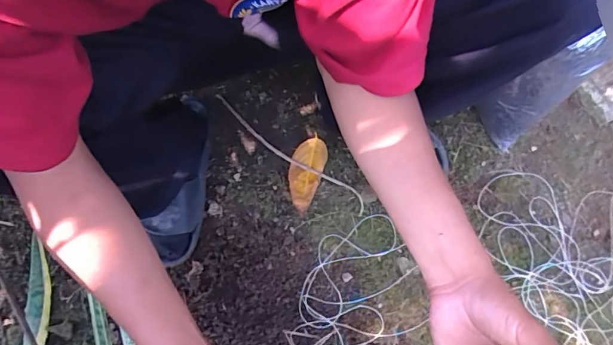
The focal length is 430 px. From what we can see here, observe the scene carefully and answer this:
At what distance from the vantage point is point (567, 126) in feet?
2.223

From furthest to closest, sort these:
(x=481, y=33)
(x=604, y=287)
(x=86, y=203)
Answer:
1. (x=604, y=287)
2. (x=86, y=203)
3. (x=481, y=33)

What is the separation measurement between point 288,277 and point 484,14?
1.488ft

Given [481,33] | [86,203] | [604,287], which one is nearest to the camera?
[481,33]

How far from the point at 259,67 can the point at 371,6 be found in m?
0.426

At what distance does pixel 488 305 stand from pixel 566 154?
0.478 metres

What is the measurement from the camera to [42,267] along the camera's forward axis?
633 millimetres

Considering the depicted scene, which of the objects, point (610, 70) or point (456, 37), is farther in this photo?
point (610, 70)

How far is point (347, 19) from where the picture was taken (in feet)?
1.107

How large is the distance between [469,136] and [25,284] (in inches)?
28.46

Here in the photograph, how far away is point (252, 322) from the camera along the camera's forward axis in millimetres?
601

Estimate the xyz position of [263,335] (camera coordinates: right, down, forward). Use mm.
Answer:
(-60, 227, 593)

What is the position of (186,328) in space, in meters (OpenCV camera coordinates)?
(-0.104, 0.136, 0.371)

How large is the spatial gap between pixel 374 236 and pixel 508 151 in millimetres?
248

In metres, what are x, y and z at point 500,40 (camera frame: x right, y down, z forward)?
(0.146, -0.099, 0.321)

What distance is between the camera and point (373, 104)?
377mm

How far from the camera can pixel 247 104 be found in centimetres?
71.1

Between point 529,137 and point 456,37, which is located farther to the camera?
point 529,137

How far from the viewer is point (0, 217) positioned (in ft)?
2.188

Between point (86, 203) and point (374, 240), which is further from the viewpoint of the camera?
point (374, 240)

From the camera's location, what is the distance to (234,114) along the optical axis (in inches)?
27.92

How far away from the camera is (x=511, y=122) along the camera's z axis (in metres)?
0.615

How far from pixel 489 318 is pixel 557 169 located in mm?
463
